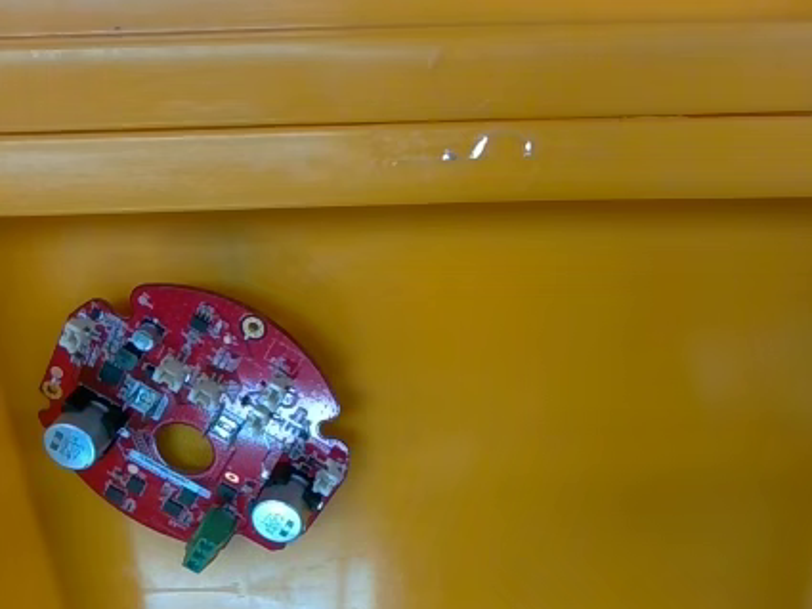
Is it true that the green connector is anywhere but the left half of the image?
No.
Should a centred tool travel towards or away from the right side of the frame to grab the green connector?
Away from.
